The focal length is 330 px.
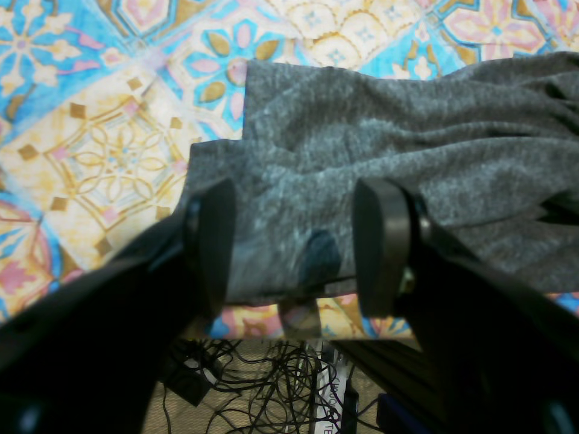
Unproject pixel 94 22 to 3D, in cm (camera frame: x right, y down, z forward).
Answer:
(-11.6, -11.7, 20.1)

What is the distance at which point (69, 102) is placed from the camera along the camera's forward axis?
19.1 centimetres

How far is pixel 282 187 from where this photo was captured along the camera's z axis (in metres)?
0.18

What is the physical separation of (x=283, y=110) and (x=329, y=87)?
3.1 centimetres

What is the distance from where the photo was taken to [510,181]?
0.19 meters

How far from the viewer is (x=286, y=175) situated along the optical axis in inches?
7.32

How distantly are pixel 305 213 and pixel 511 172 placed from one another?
0.13 meters

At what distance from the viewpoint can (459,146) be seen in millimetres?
197

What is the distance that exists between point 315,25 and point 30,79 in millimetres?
175

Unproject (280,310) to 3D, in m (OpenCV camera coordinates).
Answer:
(-0.005, 0.053, 0.187)

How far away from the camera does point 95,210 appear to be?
0.599 ft

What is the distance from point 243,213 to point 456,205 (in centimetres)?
12.5

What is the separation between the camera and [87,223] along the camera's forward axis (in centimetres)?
18.1

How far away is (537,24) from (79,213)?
13.91 inches

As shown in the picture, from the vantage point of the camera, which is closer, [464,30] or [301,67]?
[301,67]

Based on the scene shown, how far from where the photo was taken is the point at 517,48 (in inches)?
9.58

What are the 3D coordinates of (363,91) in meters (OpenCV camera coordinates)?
(0.046, -0.078, 0.200)

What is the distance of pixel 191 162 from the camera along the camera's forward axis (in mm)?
191

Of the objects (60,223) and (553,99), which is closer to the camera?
(60,223)

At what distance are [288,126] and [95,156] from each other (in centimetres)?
11.0
